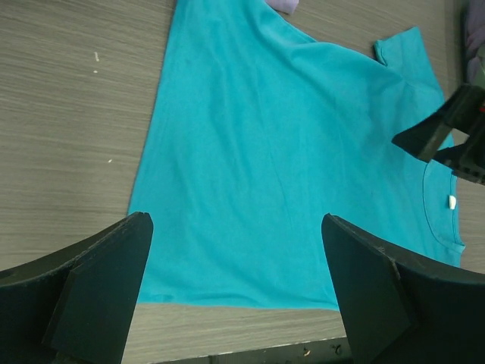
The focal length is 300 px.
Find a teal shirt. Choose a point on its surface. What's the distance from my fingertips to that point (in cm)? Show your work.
Where the fingertips would meet: pixel (236, 220), depth: about 14.9 cm
Teal shirt: pixel (288, 152), depth: about 41.9 cm
Ahead = object depth - fingertip depth = 41.9 - 14.9 = 27.0 cm
Right of the fingertips: about 6.7 cm
Down from the fingertips: about -6.3 cm
Distance = sqrt(ahead^2 + right^2 + down^2) = sqrt(27.0^2 + 6.7^2 + (-6.3)^2) = 28.5 cm
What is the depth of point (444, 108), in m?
0.362
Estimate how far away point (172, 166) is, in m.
0.350
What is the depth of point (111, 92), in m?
0.332
